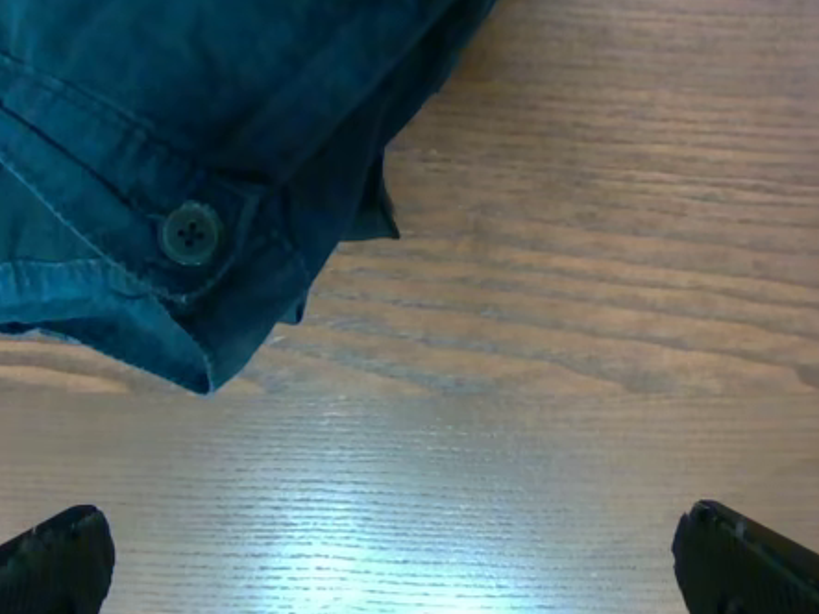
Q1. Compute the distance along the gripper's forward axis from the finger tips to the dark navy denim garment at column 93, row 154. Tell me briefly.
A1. 8 centimeters along the approach axis.

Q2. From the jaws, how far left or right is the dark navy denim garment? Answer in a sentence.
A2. I'd say 8 centimeters left.

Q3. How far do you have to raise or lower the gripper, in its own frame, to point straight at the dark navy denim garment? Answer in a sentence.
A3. It's 4 centimeters up.

